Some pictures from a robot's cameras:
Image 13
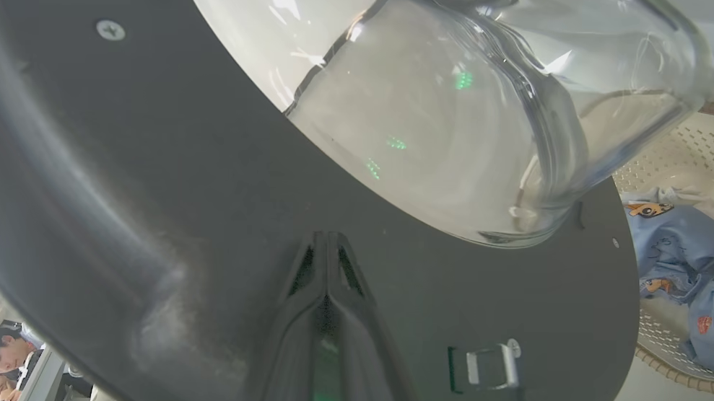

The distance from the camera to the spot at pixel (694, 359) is 33.3 centimetres.
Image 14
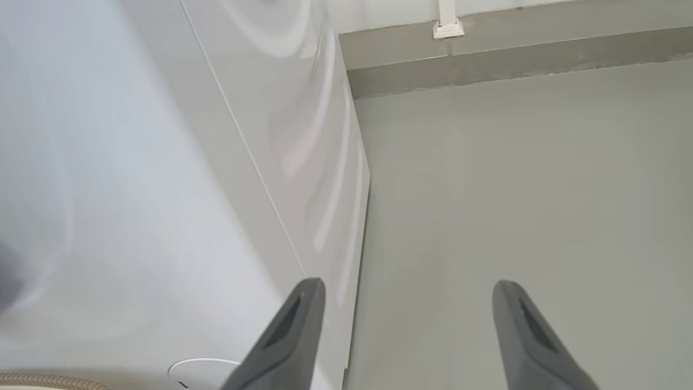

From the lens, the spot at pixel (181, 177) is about 25.1 centimetres away.
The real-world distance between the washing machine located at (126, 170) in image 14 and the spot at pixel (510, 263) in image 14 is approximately 43.8 centimetres.
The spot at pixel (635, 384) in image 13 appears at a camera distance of 43.6 centimetres.
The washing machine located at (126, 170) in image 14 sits 25.2 centimetres from the camera.
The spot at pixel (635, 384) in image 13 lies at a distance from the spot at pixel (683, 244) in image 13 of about 18.0 centimetres.
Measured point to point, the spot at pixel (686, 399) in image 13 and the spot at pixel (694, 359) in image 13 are 10.6 centimetres apart.
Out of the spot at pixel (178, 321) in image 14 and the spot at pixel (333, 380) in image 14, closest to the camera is the spot at pixel (178, 321) in image 14.
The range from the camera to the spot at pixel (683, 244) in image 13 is 36.8 centimetres.
